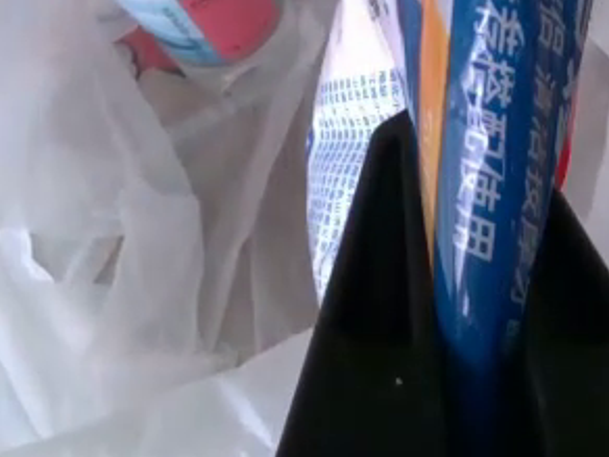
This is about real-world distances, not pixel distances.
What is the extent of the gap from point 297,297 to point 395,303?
8.77 inches

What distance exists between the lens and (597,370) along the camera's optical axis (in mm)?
72

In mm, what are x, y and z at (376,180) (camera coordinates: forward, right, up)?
(98, 10, 7)

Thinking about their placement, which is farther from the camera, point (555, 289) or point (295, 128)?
point (295, 128)

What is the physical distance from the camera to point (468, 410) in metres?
0.077

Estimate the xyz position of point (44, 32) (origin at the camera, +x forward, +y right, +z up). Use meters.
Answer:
(0.259, -0.099, 0.075)

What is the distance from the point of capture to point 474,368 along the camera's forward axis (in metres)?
0.076

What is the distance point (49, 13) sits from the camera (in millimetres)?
258

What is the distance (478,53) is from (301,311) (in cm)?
24.1

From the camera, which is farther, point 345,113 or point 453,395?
point 345,113

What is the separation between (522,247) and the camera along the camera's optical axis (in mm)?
73

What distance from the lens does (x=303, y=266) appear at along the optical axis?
306 mm

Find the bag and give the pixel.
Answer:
(78, 259)

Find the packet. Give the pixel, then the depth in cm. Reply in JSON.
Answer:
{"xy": [503, 113], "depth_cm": 7.0}

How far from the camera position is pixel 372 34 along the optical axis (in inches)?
4.92

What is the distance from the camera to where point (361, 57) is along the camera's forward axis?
5.11 inches

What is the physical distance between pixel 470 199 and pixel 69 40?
23.9cm

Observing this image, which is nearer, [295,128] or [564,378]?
[564,378]
